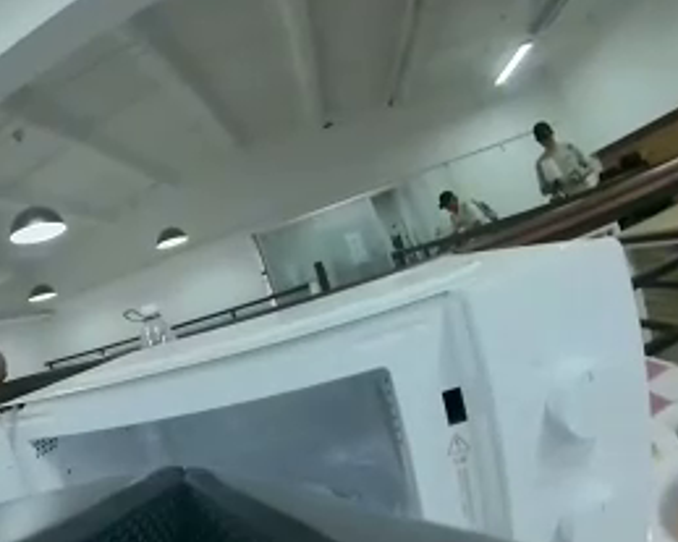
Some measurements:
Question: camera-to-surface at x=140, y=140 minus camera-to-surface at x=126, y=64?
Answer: approx. 89 cm

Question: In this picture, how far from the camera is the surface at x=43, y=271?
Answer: approx. 358 cm

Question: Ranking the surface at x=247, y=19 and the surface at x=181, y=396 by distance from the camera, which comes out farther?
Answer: the surface at x=247, y=19

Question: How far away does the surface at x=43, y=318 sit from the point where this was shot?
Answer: approx. 353 cm

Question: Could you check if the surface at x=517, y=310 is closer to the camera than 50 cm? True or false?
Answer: true

